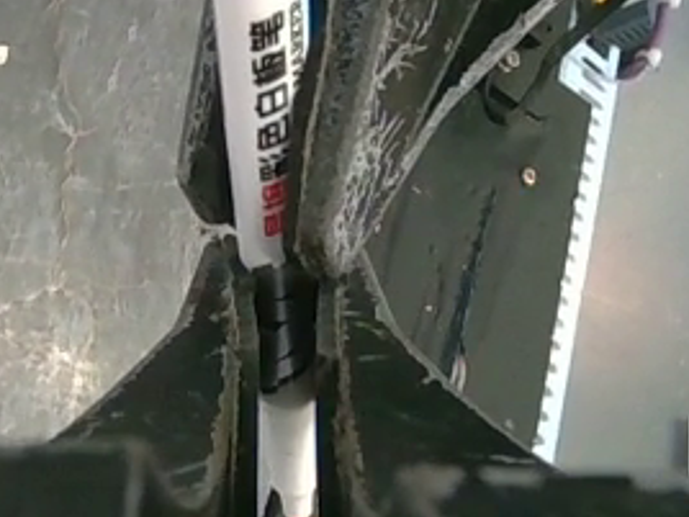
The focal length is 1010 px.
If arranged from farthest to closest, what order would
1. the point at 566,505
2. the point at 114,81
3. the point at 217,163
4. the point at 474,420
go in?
the point at 114,81
the point at 217,163
the point at 474,420
the point at 566,505

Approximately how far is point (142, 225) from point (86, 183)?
24 mm

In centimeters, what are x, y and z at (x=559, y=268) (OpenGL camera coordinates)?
(9.8, -0.4, -46.8)

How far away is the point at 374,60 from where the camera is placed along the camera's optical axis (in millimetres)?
111

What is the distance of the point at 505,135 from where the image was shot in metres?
0.460

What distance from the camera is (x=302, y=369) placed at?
13.4cm

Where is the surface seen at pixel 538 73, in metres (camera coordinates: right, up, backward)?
(0.092, 0.088, -0.474)

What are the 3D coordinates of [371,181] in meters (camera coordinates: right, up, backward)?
(0.003, 0.010, -0.124)

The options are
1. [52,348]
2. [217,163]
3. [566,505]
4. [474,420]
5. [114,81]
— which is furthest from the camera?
[114,81]

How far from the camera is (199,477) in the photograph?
0.077m

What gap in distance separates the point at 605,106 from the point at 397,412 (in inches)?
17.73

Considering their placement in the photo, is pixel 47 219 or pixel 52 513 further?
pixel 47 219

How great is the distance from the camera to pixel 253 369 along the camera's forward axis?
0.130 metres

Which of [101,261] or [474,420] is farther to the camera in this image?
[101,261]

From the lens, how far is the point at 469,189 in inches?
17.36

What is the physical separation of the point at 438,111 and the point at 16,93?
228 mm

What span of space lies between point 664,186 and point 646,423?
0.408 ft

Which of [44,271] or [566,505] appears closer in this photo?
[566,505]

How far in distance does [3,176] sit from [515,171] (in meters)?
0.235

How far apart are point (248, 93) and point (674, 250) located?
0.454 metres

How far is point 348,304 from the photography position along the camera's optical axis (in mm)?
119

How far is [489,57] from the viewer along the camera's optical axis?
0.459 feet

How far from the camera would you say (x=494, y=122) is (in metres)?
0.457
